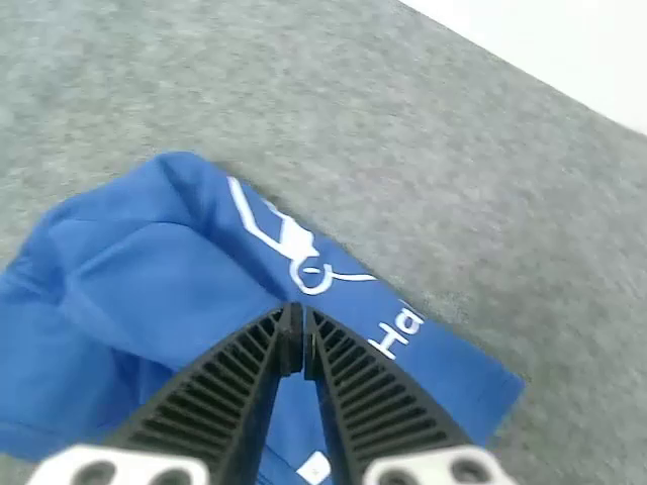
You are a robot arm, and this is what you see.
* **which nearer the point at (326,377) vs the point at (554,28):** point at (326,377)
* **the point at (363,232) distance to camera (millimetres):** 313
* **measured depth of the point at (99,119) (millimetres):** 321
